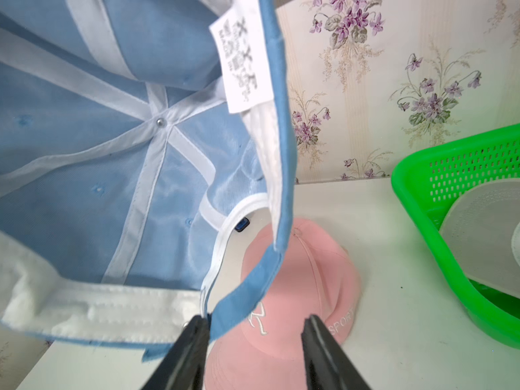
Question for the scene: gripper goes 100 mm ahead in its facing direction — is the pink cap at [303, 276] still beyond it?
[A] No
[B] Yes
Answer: B
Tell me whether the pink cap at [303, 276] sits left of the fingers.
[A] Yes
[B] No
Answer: B
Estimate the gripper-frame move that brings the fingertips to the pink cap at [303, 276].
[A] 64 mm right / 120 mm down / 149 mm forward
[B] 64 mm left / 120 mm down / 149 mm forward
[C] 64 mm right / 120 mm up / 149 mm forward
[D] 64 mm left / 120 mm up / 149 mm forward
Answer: A
